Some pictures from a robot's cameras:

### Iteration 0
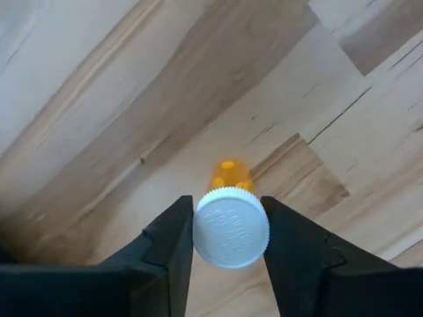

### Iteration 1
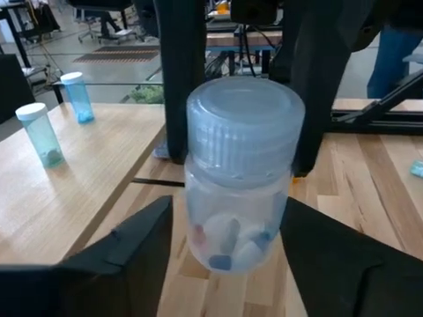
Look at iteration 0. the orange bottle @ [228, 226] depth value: 3.7 inches
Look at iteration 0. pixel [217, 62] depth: 5.7 inches
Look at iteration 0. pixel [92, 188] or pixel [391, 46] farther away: pixel [92, 188]
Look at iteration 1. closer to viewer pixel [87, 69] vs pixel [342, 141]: pixel [342, 141]
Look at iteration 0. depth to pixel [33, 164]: 6.3 inches
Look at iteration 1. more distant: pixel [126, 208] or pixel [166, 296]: pixel [126, 208]
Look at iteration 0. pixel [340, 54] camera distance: 5.5 inches
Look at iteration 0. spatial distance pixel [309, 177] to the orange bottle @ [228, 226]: 3.1 inches
